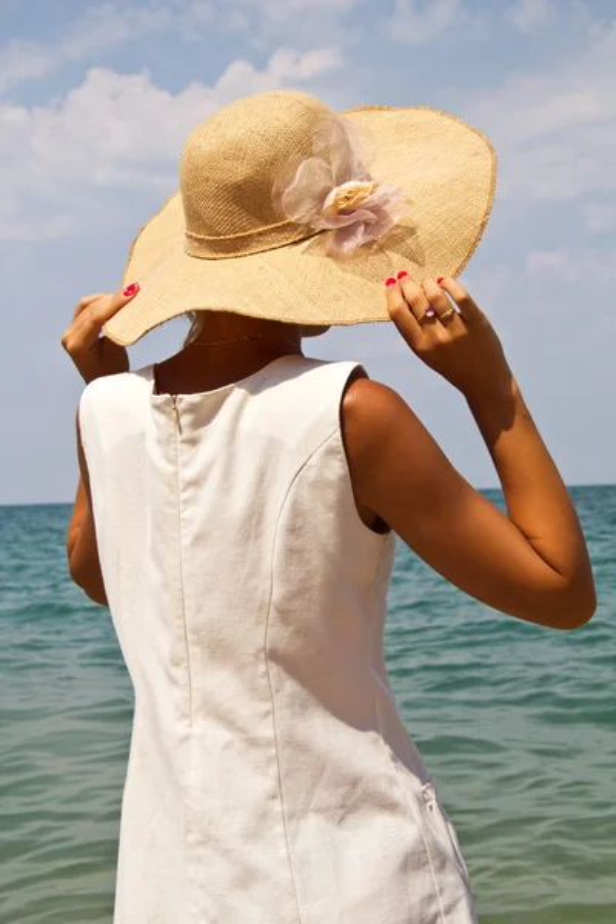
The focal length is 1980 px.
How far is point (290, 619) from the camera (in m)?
2.34
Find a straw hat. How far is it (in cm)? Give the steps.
Position in the image: (310, 213)
Edges: (125, 268), (495, 160)
Size in the image = sqrt((495 - 125)^2 + (268 - 160)^2) = 385 px
Actual size: about 48.0 cm
Depth = focal length * actual size / size in the image = 1980 * 48.0 / 385 = 246.9 cm
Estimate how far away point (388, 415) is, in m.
2.27
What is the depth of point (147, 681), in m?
2.46
